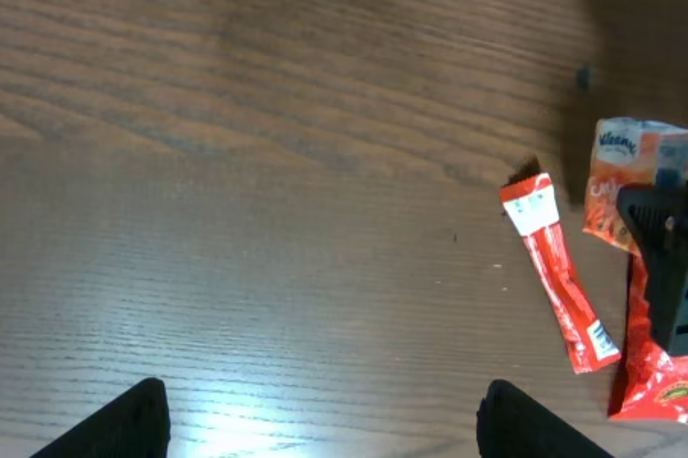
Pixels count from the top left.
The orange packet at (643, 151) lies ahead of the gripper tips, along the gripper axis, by 19.7cm.
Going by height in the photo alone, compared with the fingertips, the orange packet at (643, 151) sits higher.
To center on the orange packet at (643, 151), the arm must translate right.
